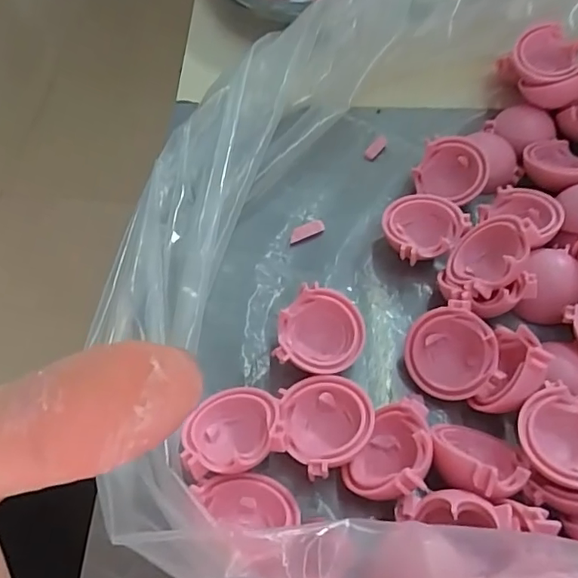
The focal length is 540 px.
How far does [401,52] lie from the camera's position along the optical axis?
0.810 feet

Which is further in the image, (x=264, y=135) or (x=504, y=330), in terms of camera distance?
(x=264, y=135)

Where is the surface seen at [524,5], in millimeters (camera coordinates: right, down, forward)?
(105, -126, 241)

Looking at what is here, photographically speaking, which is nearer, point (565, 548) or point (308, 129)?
point (565, 548)

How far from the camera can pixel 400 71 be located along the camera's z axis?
25.3 cm

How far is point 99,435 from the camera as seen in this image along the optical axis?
8.2cm

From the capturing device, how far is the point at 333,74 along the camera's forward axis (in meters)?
0.230

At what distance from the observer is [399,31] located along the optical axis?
24.2 cm

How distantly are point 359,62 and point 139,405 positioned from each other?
19.6 centimetres

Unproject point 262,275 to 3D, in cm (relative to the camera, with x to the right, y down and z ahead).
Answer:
(-1.0, -0.5, 20.9)

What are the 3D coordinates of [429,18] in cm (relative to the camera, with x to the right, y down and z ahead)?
(6.4, -12.3, 24.6)

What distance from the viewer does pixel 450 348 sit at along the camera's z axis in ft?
0.610

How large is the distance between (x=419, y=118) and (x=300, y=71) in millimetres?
65

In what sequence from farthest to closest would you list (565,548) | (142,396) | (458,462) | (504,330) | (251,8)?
(251,8), (504,330), (458,462), (565,548), (142,396)

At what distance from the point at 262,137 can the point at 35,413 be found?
0.515ft

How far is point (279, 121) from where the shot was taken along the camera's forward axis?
225mm

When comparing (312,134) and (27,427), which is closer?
(27,427)

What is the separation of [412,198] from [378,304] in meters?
0.045

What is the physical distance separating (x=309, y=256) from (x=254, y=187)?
3.6cm

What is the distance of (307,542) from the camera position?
12.0cm

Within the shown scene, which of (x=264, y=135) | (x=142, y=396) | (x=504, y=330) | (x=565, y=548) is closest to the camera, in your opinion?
(x=142, y=396)

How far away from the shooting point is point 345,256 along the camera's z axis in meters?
0.214

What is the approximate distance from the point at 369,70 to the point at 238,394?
0.511 ft
